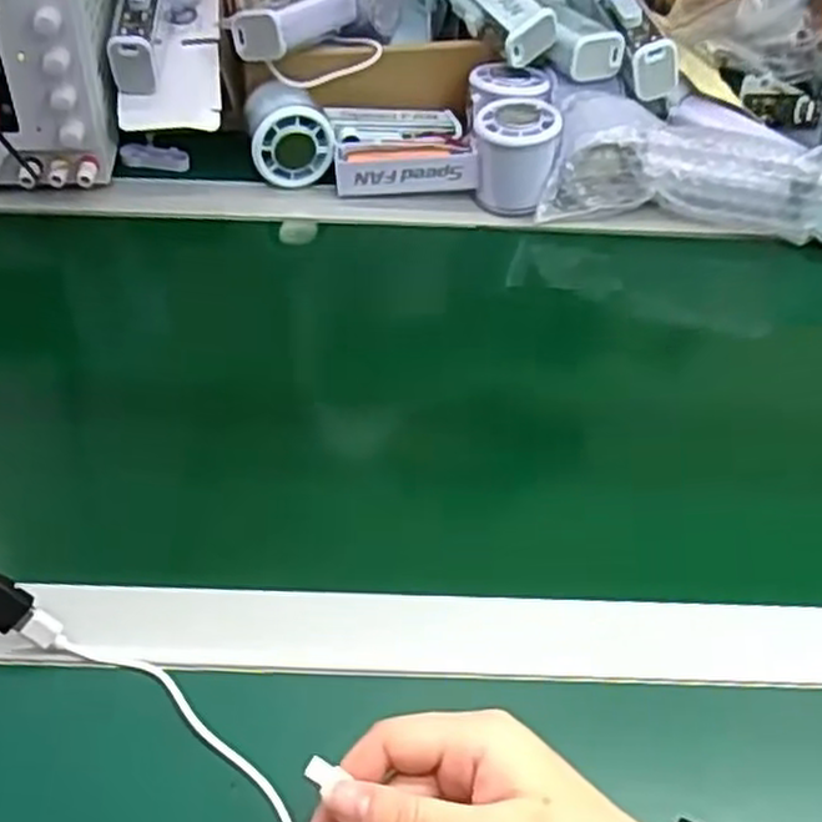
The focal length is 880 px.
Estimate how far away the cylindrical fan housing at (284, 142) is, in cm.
62.0
